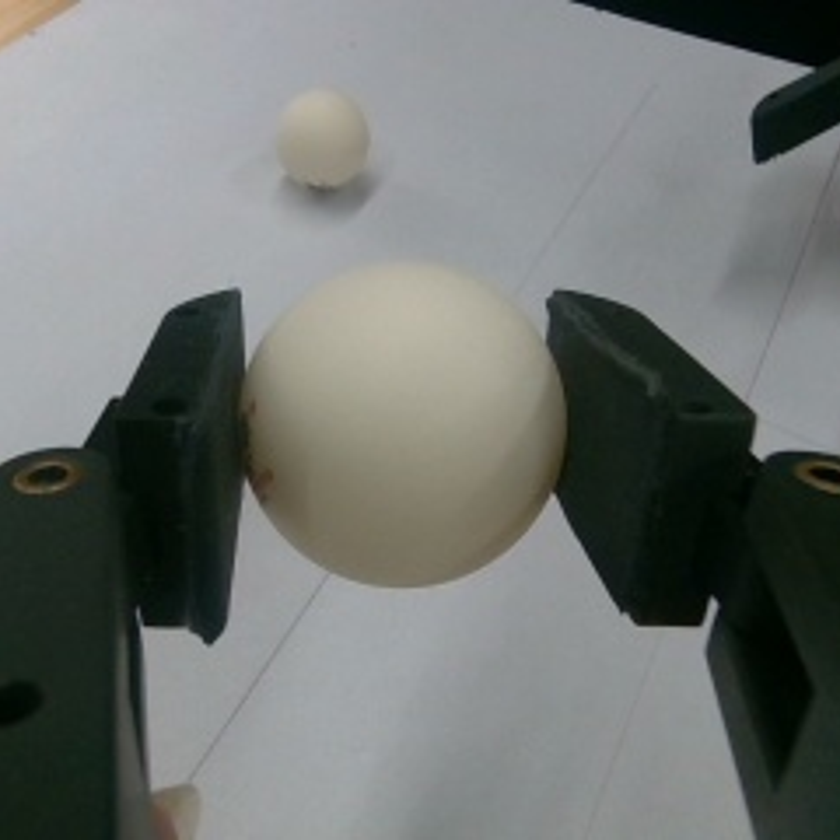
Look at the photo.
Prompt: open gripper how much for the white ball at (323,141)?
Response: 3.7 cm

